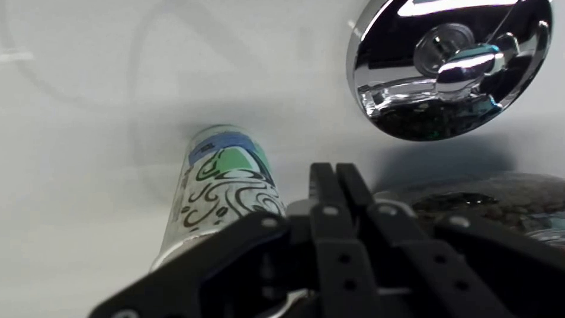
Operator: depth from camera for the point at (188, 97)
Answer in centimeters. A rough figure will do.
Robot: roughly 29 centimeters
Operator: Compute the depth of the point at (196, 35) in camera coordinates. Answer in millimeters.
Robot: roughly 269 millimeters
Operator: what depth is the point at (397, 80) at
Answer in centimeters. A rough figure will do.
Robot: roughly 29 centimeters
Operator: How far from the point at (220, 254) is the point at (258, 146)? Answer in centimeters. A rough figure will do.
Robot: roughly 22 centimeters
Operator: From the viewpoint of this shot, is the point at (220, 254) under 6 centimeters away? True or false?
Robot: false
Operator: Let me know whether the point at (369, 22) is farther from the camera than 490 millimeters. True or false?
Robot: false
